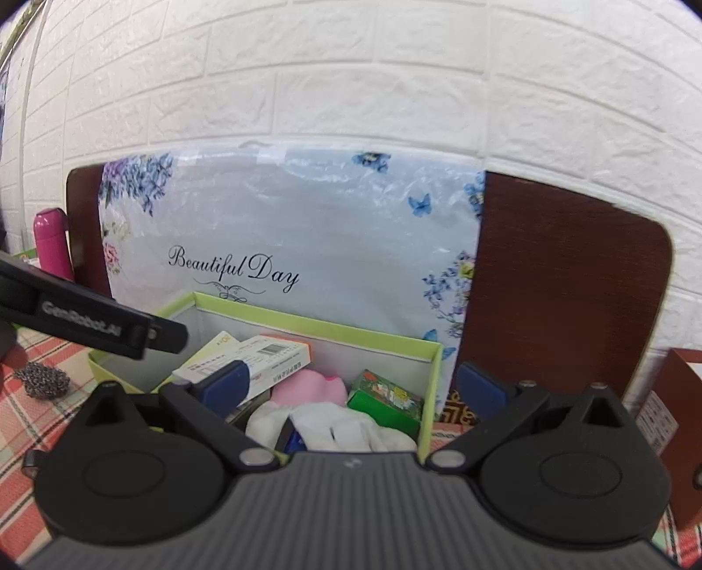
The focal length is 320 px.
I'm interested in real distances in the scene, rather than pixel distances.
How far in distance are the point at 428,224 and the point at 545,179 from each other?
0.382ft

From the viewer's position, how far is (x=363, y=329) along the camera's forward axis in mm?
296

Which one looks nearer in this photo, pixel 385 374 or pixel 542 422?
pixel 542 422

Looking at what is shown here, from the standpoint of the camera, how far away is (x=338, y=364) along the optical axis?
1.025ft

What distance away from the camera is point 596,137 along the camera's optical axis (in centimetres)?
20.9

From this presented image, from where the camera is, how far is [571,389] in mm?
261

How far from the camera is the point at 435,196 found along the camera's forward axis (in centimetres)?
24.9

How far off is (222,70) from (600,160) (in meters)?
0.393

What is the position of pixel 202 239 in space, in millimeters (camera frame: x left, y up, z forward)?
(159, 48, 322)

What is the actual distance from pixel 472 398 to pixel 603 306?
22.0cm

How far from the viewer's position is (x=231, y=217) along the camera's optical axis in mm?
305

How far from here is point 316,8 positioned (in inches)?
9.31

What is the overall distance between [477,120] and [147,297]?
1.438ft

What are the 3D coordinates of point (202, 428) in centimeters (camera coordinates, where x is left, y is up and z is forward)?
(3.4, -3.3, 6.4)

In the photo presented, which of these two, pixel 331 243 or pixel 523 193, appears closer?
pixel 523 193

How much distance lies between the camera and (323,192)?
273 millimetres
